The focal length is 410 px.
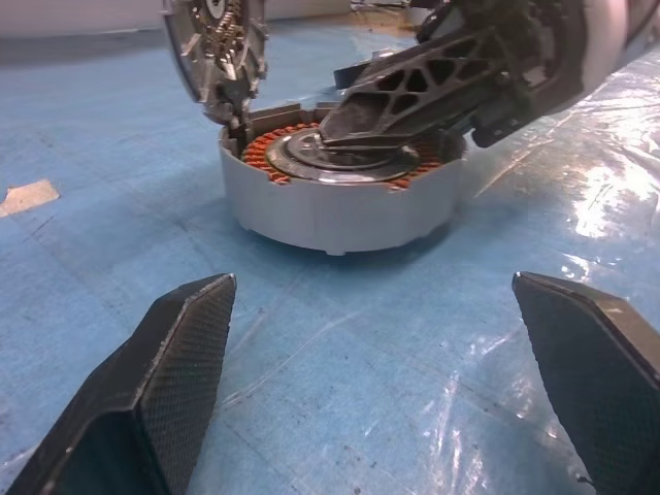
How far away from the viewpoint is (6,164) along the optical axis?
0.22 meters

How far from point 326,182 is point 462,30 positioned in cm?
7.6

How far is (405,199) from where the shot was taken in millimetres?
134

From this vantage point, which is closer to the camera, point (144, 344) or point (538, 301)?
point (144, 344)

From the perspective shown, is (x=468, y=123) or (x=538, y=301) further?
(x=468, y=123)

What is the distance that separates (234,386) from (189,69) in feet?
0.31

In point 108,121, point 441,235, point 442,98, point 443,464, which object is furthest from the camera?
point 108,121

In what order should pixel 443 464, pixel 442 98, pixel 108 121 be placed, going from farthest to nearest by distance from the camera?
pixel 108 121
pixel 442 98
pixel 443 464

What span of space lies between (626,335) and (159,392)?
3.01 inches

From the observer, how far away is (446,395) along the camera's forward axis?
110 millimetres

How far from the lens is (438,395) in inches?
4.33

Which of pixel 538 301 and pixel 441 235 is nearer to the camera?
pixel 538 301

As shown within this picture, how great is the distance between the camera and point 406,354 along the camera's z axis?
121 millimetres

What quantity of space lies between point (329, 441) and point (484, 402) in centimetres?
4.3

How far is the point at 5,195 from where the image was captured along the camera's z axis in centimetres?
19.2

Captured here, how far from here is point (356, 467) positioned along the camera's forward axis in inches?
3.67

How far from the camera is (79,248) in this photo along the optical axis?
0.522 feet

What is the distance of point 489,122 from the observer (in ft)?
0.50

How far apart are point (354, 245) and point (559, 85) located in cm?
8.7

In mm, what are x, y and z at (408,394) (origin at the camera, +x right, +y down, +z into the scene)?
(21, 39, 110)

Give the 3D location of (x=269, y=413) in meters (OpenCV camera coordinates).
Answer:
(-0.016, 0.042, 0.104)

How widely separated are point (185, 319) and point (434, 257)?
0.11 m

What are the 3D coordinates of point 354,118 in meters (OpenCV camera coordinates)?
(0.008, -0.047, 0.147)
